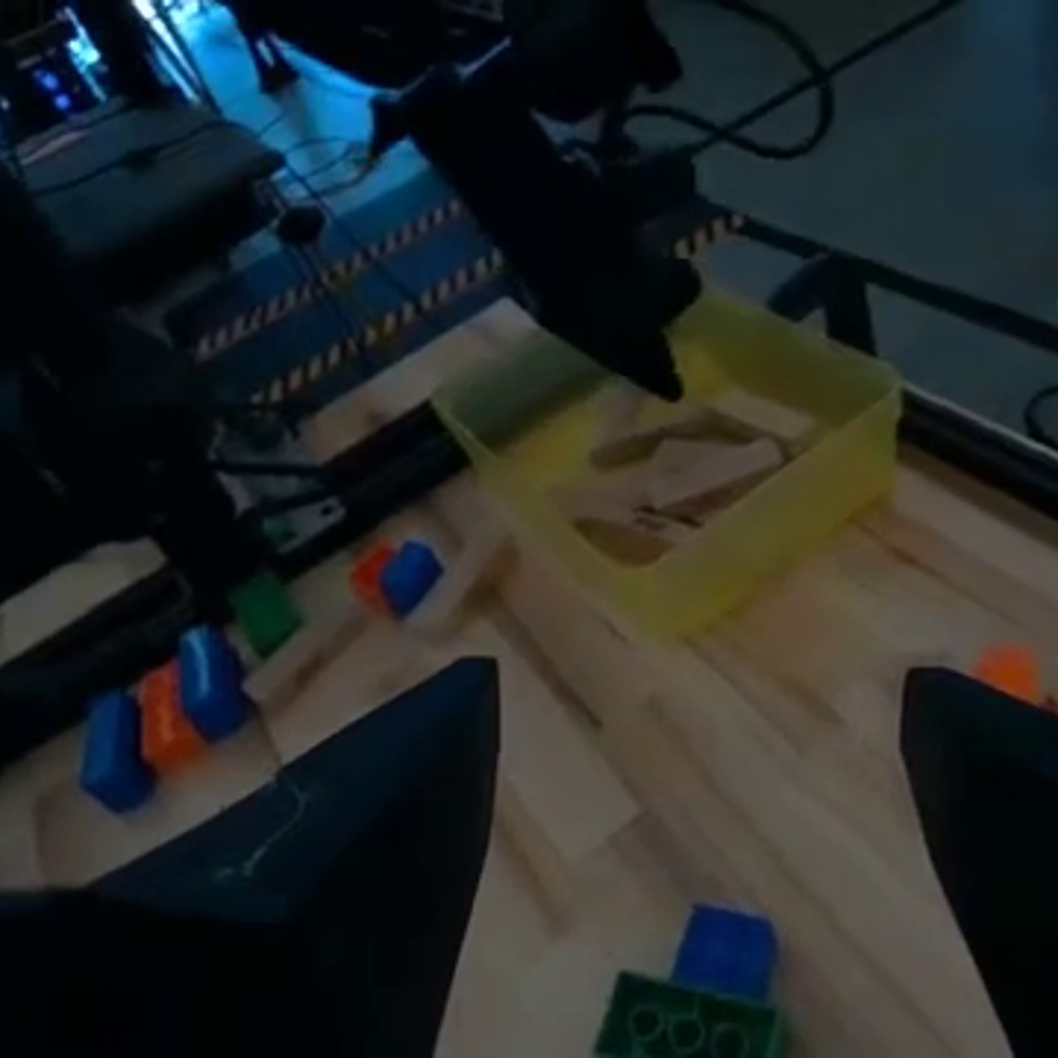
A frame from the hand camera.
object width the blue brick at [727, 941]:
3.5 cm
the green brick at [265, 612] vs the blue brick at [727, 941] closest:
the blue brick
